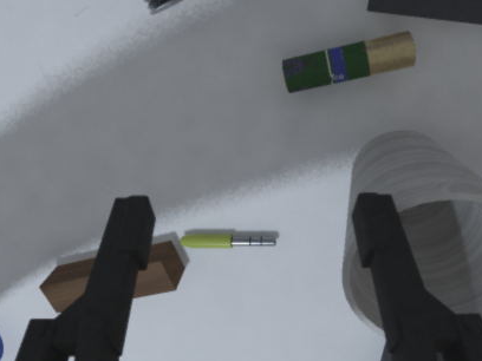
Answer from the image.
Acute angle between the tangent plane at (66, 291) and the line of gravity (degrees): 90
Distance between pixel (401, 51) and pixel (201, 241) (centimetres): 17.1
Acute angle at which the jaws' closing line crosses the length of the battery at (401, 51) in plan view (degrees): 14
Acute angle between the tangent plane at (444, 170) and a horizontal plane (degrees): 83
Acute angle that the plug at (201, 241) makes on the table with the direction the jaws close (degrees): 5
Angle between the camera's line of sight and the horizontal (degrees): 60
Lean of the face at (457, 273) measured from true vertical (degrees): 8
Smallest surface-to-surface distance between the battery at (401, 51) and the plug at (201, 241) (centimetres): 10.1
